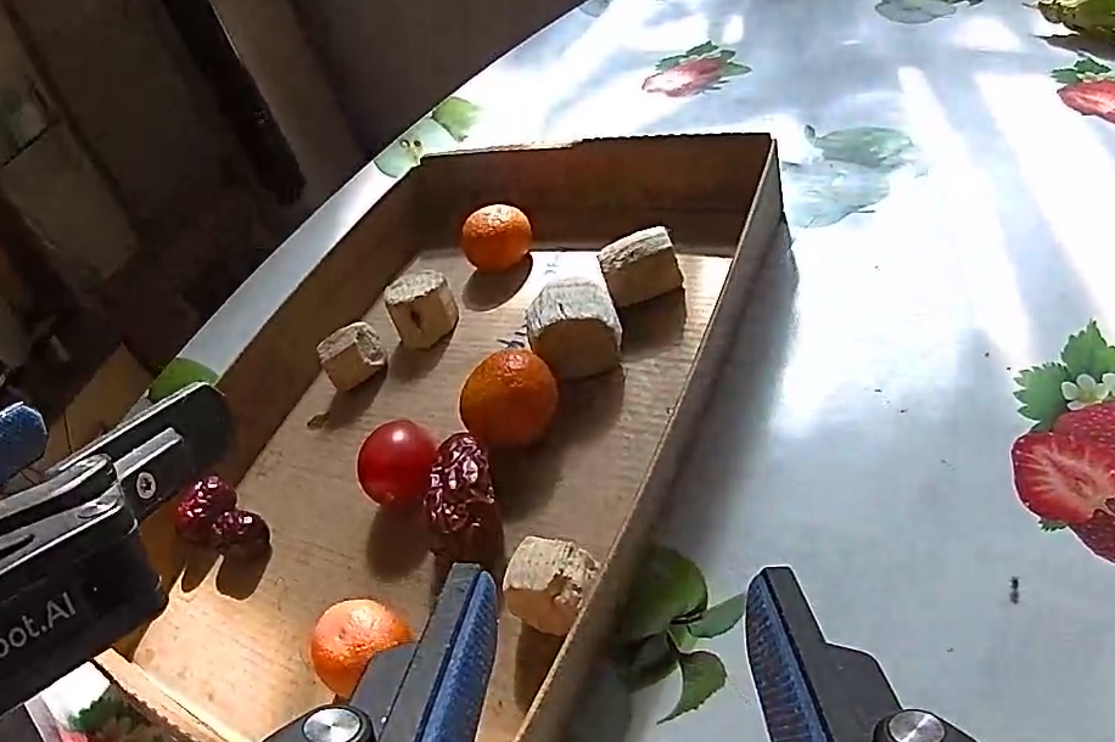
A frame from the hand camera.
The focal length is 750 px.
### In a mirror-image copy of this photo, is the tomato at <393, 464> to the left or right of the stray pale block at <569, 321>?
Right

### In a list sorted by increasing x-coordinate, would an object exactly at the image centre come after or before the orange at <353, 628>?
After

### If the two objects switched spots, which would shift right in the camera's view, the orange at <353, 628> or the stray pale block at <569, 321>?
The orange

